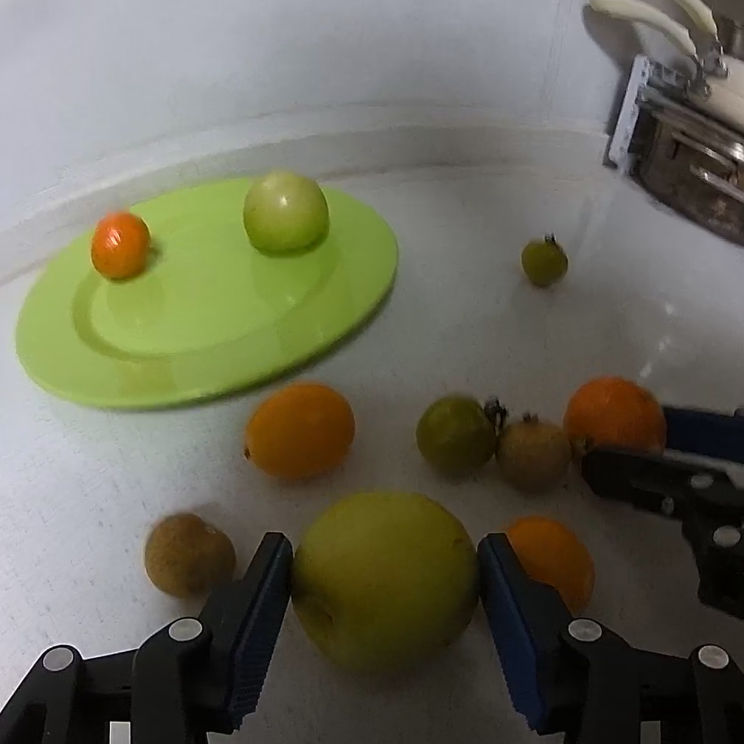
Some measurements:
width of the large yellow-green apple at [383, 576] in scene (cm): 4.3
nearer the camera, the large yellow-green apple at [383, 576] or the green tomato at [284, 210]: large yellow-green apple
